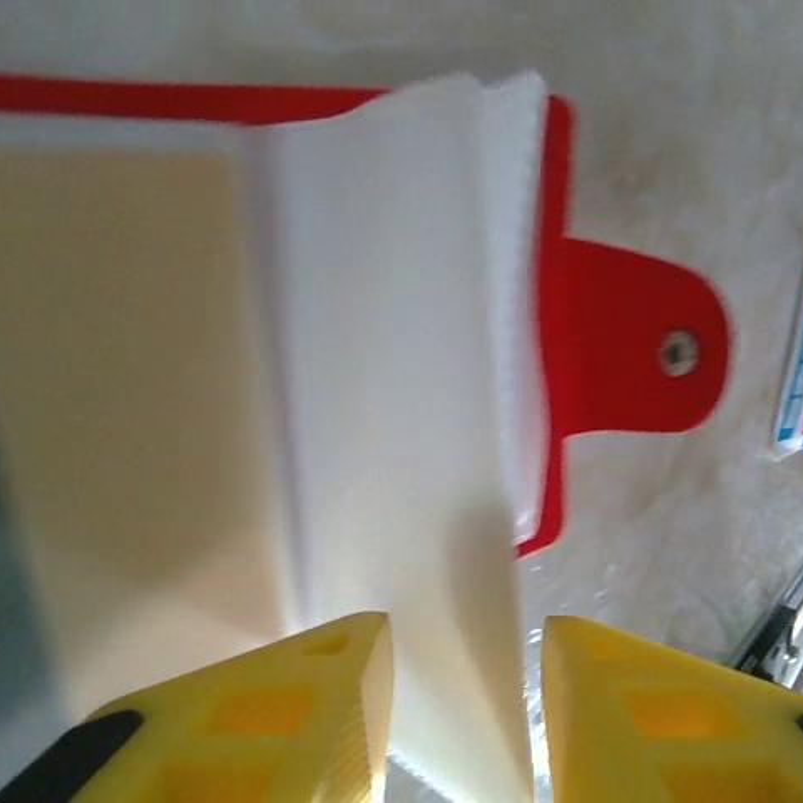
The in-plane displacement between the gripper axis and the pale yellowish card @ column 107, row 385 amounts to 5.1cm left and 3.4cm up.
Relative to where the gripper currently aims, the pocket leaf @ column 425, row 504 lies 0.7cm left and 0.8cm up.
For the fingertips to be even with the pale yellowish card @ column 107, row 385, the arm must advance 1.5cm.
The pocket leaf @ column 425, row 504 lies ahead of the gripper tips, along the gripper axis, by 2.4cm.
